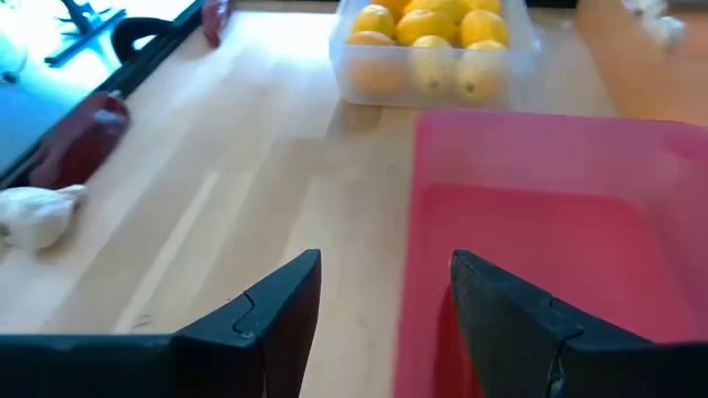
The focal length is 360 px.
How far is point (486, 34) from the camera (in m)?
0.37
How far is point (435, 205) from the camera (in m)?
0.28
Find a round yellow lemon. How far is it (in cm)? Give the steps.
Position in the image: (424, 22)
Edges: (396, 28), (453, 24)
Apparent size = sqrt((453 - 396)^2 + (28 - 24)^2) = 57 px
True size ≈ 6.5 cm
Depth = focal length * true size / apparent size = 360 * 6.5 / 57 = 41.1 cm
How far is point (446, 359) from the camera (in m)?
0.21
